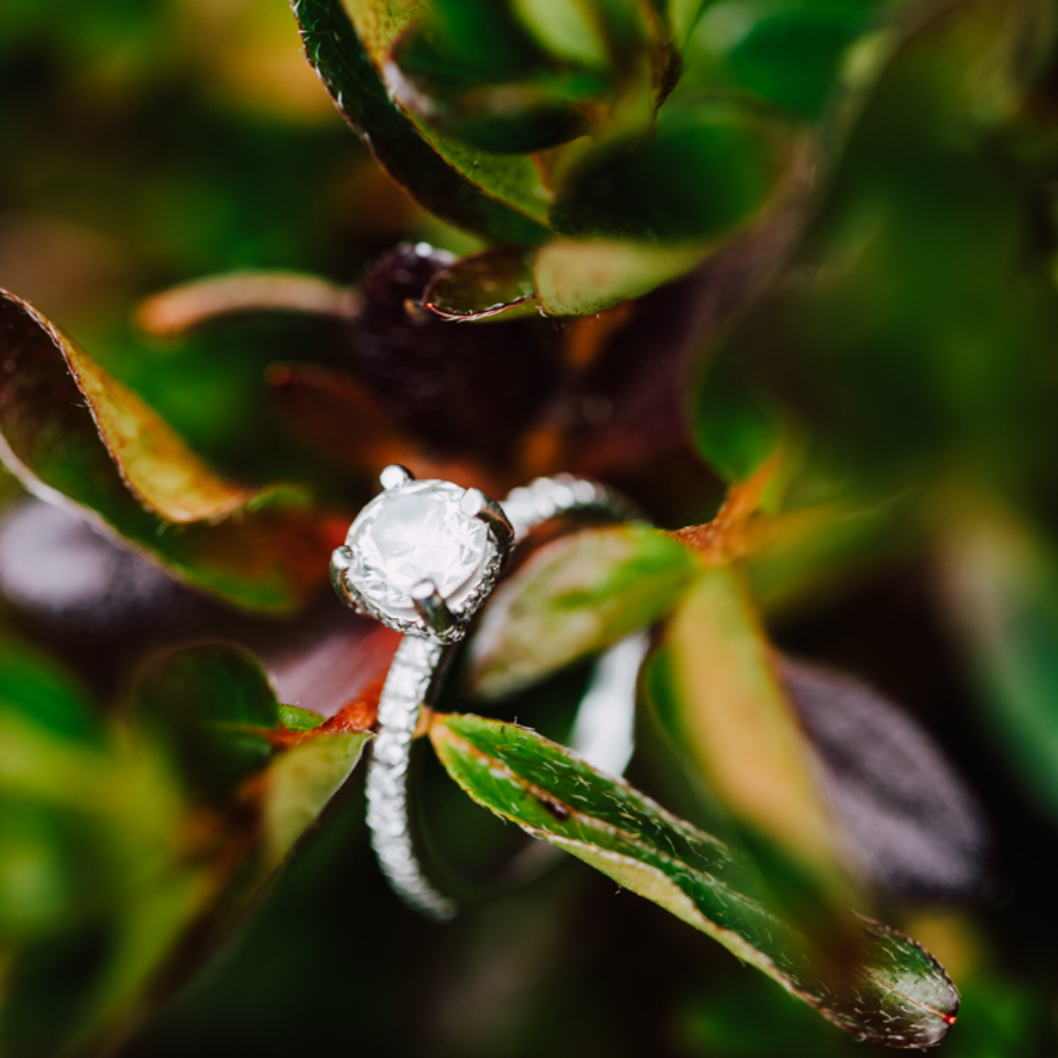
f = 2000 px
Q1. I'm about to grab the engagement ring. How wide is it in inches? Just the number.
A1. 0.7

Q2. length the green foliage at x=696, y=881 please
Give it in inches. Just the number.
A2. 0.9

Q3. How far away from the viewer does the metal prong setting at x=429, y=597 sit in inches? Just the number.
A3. 3.2

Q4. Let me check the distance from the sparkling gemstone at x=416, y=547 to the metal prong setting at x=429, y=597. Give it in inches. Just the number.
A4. 0.1

